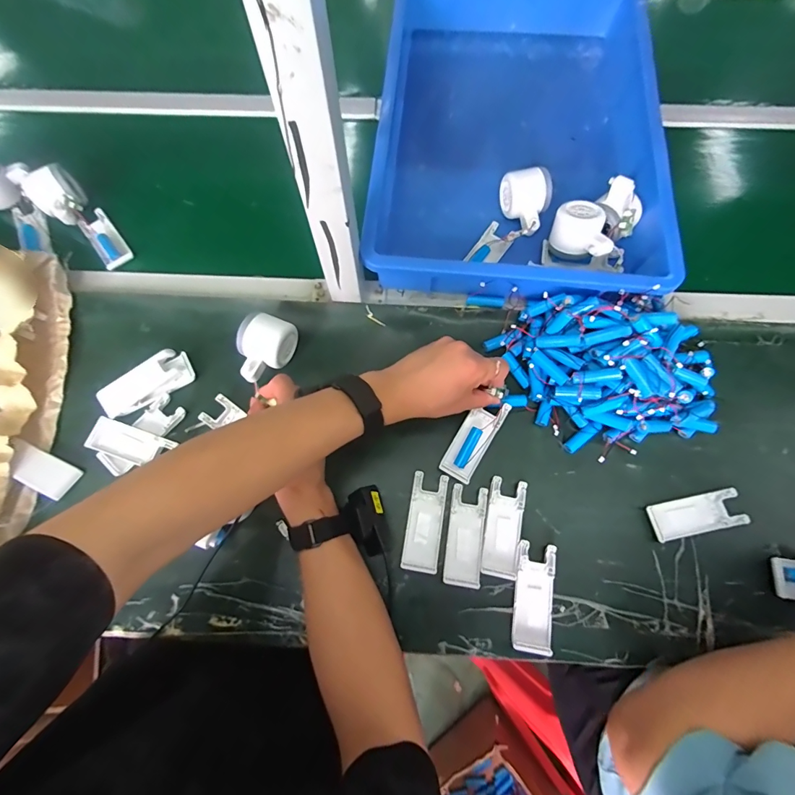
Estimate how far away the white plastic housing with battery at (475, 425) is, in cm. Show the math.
Edges: (504, 403), (459, 482)
Physical size ≈ 10.6 cm
Size in pixels = √((504 - 459)² + (482 - 403)²) = 91 px
Focal length ≈ 400 px
Depth = focal length × physical size / size in pixels = 400 × 10.6 / 91 = 46.6 cm
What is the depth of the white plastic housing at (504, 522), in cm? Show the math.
Edges: (501, 478), (488, 575)
Physical size ≈ 10.8 cm
Size in pixels = √((501 - 488)² + (575 - 478)²) = 98 px
Depth = focal length × physical size / size in pixels = 400 × 10.8 / 98 = 44.1 cm
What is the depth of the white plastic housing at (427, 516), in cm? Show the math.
Edges: (441, 475), (426, 573)
Physical size ≈ 11.1 cm
Size in pixels = √((441 - 426)² + (573 - 475)²) = 99 px
Depth = focal length × physical size / size in pixels = 400 × 11.1 / 99 = 44.8 cm
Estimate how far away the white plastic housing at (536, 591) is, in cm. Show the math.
Edges: (529, 542), (524, 653)
Physical size ≈ 11.6 cm
Size in pixels = √((529 - 524)² + (653 - 542)²) = 111 px
Depth = focal length × physical size / size in pixels = 400 × 11.6 / 111 = 41.8 cm
